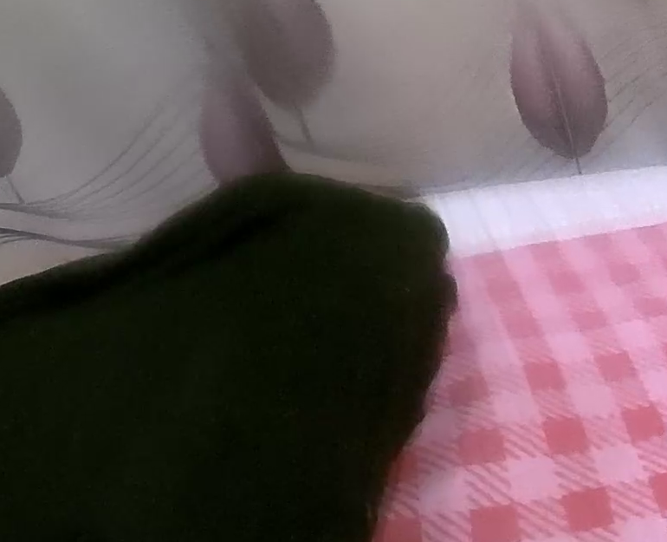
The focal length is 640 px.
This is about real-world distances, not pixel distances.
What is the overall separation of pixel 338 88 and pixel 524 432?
0.640 ft

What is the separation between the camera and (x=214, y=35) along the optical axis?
0.321 m

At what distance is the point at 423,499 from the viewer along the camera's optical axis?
177mm

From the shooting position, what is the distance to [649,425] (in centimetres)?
18.6

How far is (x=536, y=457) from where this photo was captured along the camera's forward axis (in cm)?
18.2

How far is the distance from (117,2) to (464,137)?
192 mm

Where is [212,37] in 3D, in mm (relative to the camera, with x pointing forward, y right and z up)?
(323, -57, 123)

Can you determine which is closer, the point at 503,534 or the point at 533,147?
the point at 503,534

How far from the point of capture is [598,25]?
31.6 cm

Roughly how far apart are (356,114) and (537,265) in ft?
0.383

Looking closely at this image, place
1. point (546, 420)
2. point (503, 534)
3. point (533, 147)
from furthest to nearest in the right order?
1. point (533, 147)
2. point (546, 420)
3. point (503, 534)

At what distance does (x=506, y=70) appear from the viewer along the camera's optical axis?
32.6 cm

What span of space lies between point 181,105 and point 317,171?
3.17 inches

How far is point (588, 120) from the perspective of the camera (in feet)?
1.128

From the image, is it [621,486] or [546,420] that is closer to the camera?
[621,486]

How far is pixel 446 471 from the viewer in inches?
7.27

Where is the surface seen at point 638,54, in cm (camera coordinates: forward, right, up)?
(32.5, 17.3, 12.6)

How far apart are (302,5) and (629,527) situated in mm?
256

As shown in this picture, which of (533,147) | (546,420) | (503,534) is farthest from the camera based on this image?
(533,147)

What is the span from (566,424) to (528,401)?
16 millimetres

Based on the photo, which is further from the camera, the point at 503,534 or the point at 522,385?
the point at 522,385

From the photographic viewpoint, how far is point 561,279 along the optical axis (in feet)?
0.876

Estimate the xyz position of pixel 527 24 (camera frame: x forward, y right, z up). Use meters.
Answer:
(0.314, 0.103, 0.129)
